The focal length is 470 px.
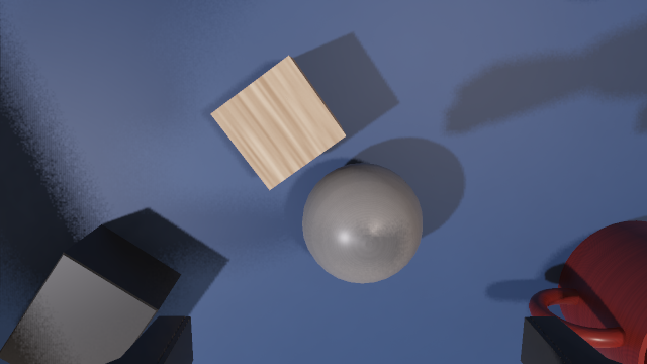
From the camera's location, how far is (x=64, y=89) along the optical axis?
0.273 m

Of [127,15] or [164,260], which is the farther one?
[164,260]

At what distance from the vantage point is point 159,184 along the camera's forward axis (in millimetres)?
288

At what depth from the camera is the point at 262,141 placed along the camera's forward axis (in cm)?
23.4

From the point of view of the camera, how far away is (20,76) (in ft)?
0.889

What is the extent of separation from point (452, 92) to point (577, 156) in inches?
3.53

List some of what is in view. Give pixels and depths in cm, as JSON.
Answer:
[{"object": "box", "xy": [91, 303], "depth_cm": 25.4}, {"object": "mug", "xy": [605, 292], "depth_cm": 26.4}, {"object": "ball", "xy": [362, 222], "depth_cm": 22.8}, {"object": "block", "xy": [279, 122], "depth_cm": 23.2}]

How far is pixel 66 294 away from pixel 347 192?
162 millimetres

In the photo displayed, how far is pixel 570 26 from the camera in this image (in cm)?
27.1

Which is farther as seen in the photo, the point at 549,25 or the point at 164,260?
the point at 164,260

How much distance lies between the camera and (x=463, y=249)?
302 millimetres

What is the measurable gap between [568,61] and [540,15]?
0.105 ft

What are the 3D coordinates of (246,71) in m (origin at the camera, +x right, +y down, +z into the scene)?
(-0.045, -0.065, 0.273)

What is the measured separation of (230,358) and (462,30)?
0.256 metres

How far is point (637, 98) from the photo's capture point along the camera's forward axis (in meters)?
0.282

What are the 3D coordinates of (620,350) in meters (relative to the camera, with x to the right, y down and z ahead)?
(0.157, 0.089, 0.248)

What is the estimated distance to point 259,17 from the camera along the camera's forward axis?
0.266 metres
